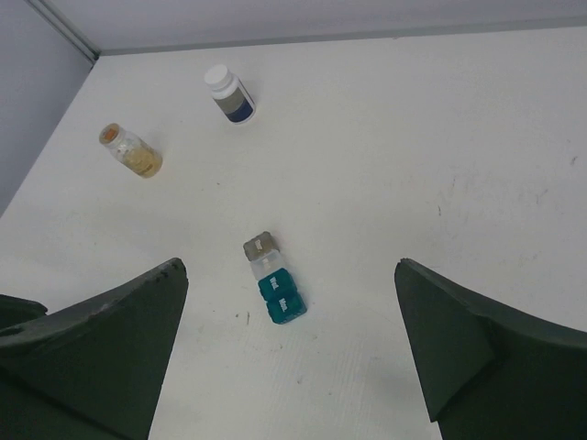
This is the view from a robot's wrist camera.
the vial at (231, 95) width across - 48 mm
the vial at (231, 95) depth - 538 mm
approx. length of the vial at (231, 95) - 94 mm
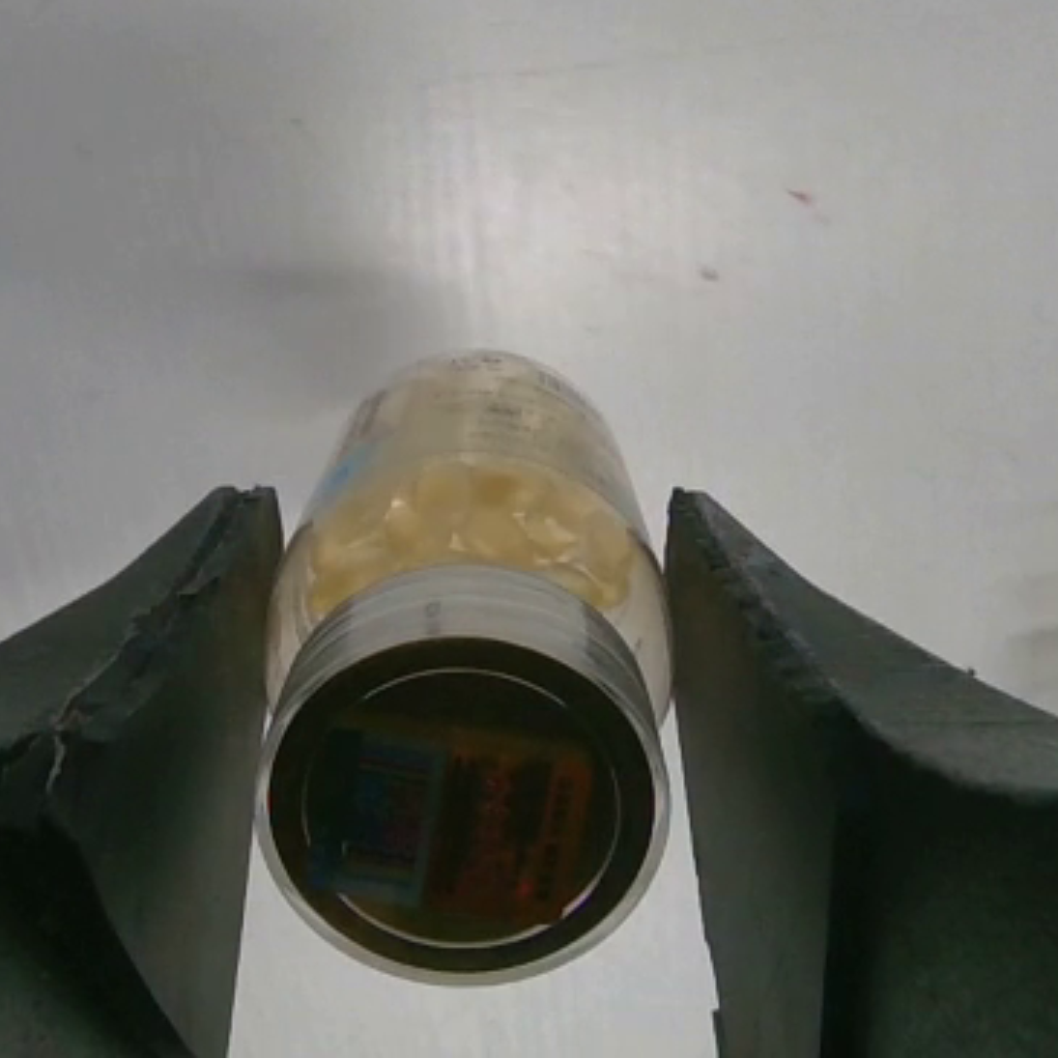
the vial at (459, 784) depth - 108 mm
